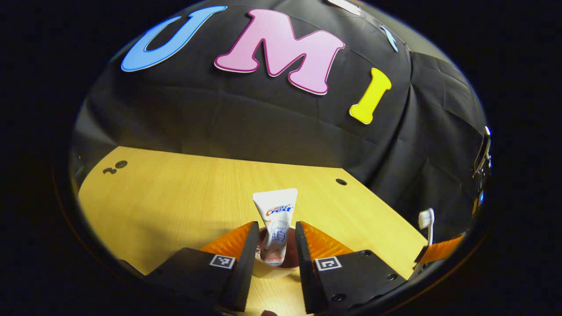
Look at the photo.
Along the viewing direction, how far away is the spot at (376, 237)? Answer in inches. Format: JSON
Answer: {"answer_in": 10.6}
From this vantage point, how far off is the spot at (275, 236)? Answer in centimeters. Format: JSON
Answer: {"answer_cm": 13.1}
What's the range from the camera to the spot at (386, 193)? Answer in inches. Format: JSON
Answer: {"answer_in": 24.4}
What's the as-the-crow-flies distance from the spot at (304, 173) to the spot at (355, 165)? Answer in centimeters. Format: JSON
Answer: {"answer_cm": 33.6}
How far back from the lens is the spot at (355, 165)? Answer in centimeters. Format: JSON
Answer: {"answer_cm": 67.5}
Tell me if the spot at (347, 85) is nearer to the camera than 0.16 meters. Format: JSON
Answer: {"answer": false}
